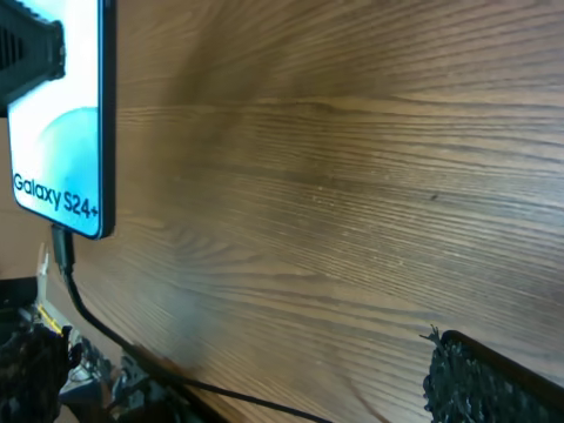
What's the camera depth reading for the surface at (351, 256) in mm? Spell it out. three hundred thirty-eight millimetres
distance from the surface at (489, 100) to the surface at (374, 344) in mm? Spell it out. two hundred five millimetres
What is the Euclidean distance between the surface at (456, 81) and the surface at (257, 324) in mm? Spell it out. two hundred ninety-two millimetres
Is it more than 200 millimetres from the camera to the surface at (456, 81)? yes
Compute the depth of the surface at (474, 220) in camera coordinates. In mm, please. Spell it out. two hundred seventy-six millimetres
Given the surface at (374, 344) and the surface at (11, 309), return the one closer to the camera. the surface at (374, 344)
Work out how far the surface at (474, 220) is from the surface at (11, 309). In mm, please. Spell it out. four thousand one hundred eighty-seven millimetres
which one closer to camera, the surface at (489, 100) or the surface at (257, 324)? the surface at (489, 100)
